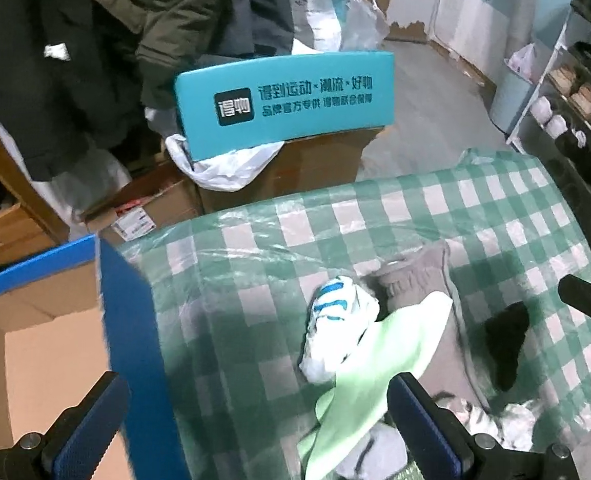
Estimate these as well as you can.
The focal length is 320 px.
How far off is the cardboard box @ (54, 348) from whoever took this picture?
24.9 centimetres
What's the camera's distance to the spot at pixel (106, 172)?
66.4 centimetres
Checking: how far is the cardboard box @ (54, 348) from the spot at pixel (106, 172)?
54.4 centimetres
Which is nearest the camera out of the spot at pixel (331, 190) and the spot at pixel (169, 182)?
the spot at pixel (331, 190)
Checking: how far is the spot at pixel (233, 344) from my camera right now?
26.1 centimetres
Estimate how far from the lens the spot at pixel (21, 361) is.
23.5 centimetres
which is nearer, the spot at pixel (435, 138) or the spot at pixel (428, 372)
the spot at pixel (428, 372)
